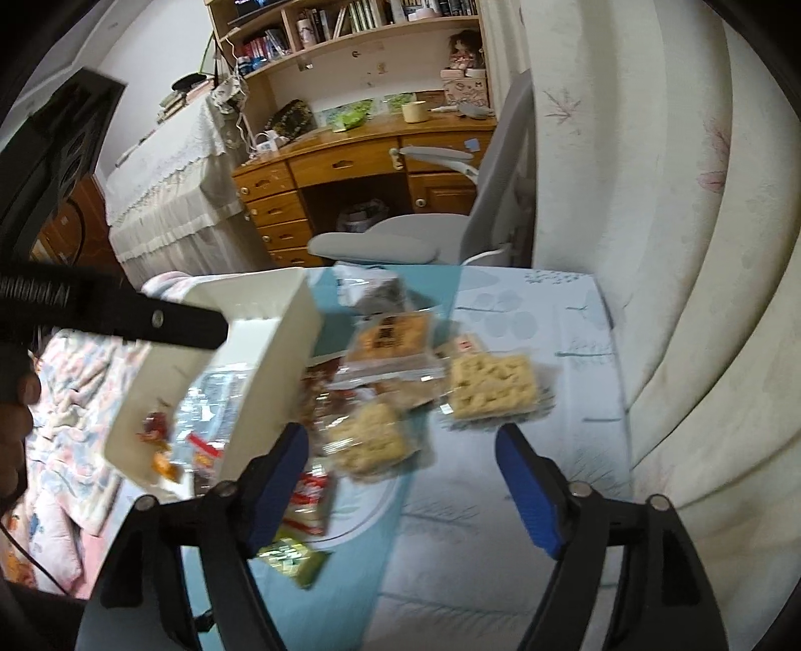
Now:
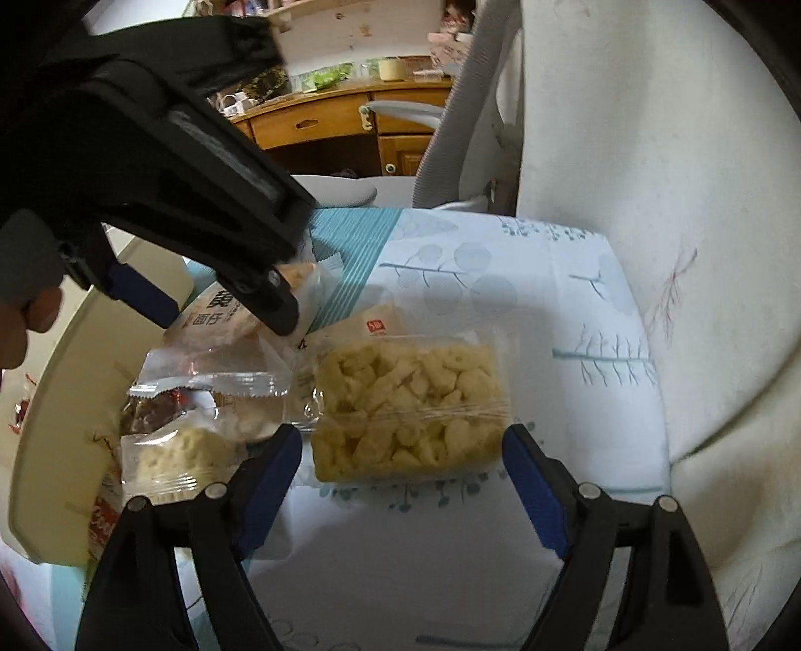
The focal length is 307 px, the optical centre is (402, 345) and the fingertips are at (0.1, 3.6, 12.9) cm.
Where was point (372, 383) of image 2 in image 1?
[475, 373]
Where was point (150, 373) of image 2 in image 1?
[348, 377]
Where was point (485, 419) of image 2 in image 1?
[526, 388]
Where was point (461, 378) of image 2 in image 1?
[514, 369]
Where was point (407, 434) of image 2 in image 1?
[492, 394]
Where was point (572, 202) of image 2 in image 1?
[570, 254]
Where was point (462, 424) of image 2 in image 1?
[516, 390]
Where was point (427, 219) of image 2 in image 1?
[479, 274]
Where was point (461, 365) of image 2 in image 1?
[514, 364]
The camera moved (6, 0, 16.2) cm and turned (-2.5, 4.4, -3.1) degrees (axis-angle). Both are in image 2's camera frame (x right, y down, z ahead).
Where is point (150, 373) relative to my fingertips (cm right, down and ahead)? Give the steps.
Same point in image 1: (348, 377)
Lens distortion: too large to triangulate
Depth by eye ≈ 12.3 cm
Right of the camera ≈ -13.5 cm
Down from the camera ≈ 1.5 cm
Offset = (right, down, depth) - fingertips = (-13.5, 1.5, 12.3) - (0.1, 3.6, 12.9) = (-13.6, -2.1, -0.6) cm
Between the fingers? no
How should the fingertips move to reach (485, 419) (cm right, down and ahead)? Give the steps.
Same point in image 1: (526, 388)
Lens distortion: too large to triangulate
Depth by eye ≈ 11.8 cm
Right of the camera ≈ 3.4 cm
Down from the camera ≈ 3.0 cm
Offset = (right, down, depth) - fingertips = (3.4, 3.0, 11.8) - (0.1, 3.6, 12.9) = (3.3, -0.6, -1.1) cm
Between the fingers? maybe
